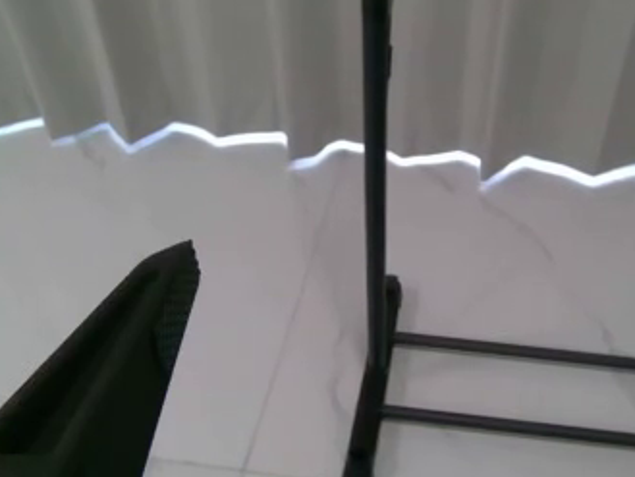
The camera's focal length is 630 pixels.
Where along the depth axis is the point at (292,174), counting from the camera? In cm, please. The camera is 137.7 cm from the point at (292,174).
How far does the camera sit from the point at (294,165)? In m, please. About 1.406 m from the camera.
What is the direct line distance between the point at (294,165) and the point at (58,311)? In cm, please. The distance is about 57.4 cm.
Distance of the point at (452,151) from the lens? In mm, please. That's 1369 mm.
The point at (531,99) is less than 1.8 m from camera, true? Yes
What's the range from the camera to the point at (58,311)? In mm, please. Somewhere near 1085 mm.
